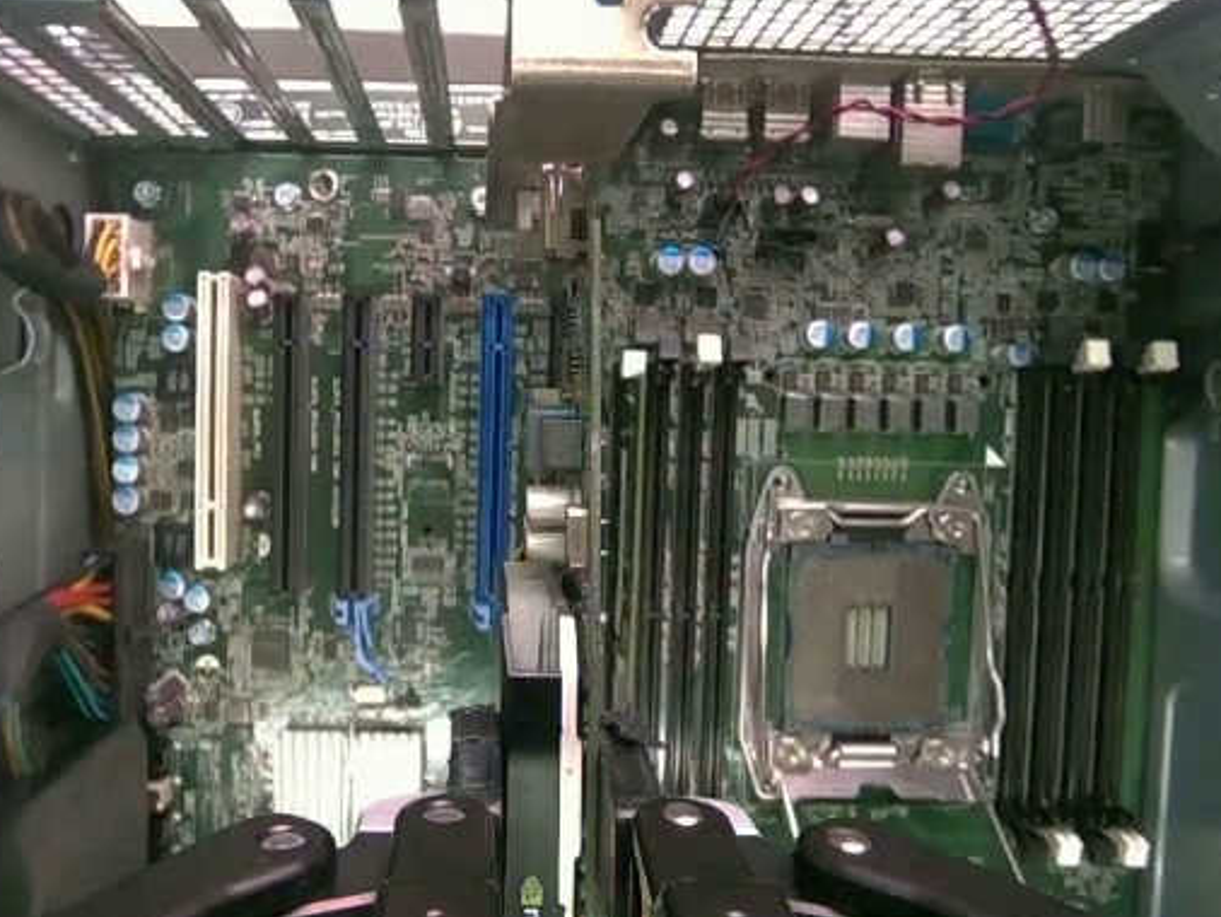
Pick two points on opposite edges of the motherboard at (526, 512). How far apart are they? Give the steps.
Real size: about 31.4 cm
Edges: (119, 510), (1152, 516)
Apparent size = sqrt((1152 - 119)^2 + (516 - 510)^2) = 1033 px
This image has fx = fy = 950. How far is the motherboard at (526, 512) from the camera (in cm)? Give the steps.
Distance = focal length * real size / apparent size = 950 * 31.4 / 1033 = 28.9 cm
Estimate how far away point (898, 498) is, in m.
0.289
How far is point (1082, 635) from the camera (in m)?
0.289
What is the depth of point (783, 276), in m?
0.286
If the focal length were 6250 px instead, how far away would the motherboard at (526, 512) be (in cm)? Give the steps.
Distance = focal length * real size / apparent size = 6250 * 31.4 / 1033 = 190.0 cm
